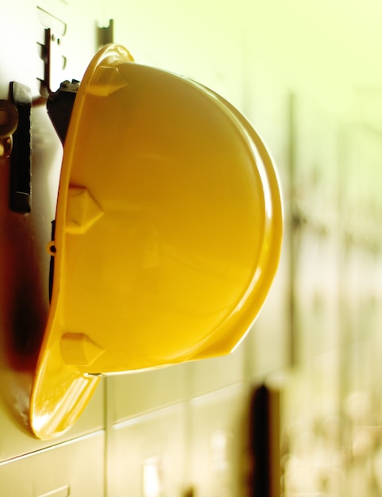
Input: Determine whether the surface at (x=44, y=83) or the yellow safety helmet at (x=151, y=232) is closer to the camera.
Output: the yellow safety helmet at (x=151, y=232)
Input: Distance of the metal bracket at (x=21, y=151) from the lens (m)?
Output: 0.673 metres
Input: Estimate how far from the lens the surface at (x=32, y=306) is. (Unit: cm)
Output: 68.9 centimetres
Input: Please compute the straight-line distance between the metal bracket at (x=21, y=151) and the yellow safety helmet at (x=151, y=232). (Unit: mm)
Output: 151 millimetres
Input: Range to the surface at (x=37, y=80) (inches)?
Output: 27.5 inches
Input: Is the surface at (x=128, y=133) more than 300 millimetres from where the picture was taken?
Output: yes
